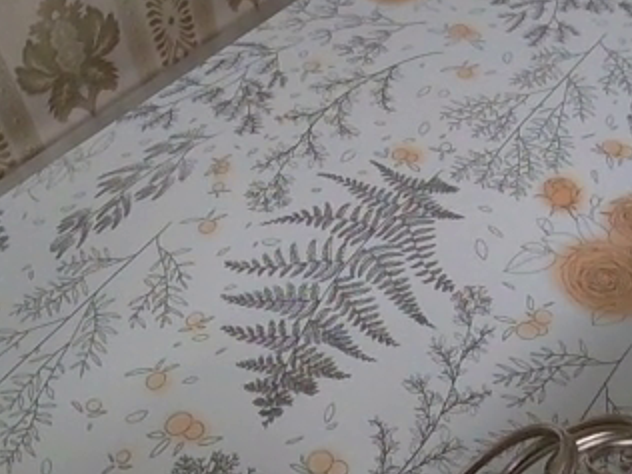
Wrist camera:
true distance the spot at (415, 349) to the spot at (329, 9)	270 mm
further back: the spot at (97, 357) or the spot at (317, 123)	the spot at (317, 123)
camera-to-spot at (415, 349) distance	325 mm
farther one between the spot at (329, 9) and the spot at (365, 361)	the spot at (329, 9)
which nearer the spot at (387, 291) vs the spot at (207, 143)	the spot at (387, 291)
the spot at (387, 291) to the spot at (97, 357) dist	129 mm
